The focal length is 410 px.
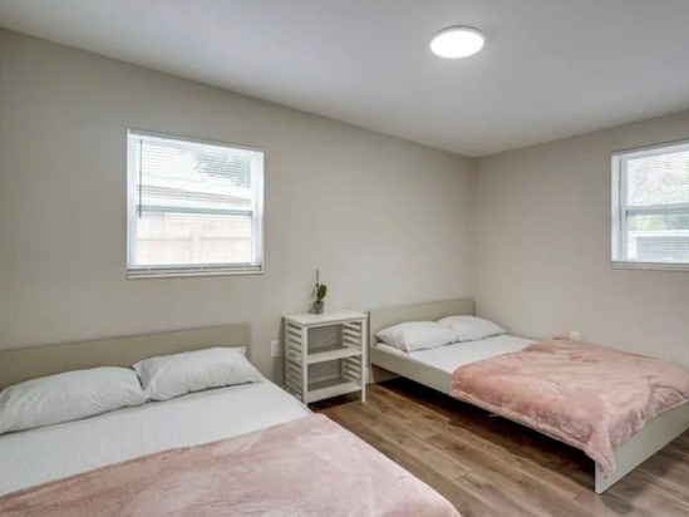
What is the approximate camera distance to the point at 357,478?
1.51 m

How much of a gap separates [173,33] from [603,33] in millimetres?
2289

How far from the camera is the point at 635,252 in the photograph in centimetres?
328

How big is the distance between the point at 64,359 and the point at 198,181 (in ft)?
4.66

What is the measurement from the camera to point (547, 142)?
3845 mm

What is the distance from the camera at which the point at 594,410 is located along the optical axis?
2.18 meters

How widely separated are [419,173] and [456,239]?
854 mm

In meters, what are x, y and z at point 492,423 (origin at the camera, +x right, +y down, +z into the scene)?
(1.09, 1.22, 3.00)

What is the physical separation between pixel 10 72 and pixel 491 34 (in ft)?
8.79

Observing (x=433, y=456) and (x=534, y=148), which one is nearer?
(x=433, y=456)

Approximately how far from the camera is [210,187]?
311cm

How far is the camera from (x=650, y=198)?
126 inches

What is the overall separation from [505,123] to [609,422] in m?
2.38

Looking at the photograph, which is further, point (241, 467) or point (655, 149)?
point (655, 149)

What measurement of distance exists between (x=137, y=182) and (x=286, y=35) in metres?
1.40

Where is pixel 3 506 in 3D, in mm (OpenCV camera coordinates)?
(-1111, 808, 1393)

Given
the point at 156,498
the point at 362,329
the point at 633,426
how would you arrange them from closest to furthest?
the point at 156,498
the point at 633,426
the point at 362,329

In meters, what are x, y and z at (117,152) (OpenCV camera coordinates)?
(-1.45, -0.68, 2.71)

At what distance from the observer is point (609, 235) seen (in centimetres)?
338

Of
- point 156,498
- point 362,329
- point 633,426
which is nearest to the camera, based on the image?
point 156,498

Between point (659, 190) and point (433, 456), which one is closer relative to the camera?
point (433, 456)

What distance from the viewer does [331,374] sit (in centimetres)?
364

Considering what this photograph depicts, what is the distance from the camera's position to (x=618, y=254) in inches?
133
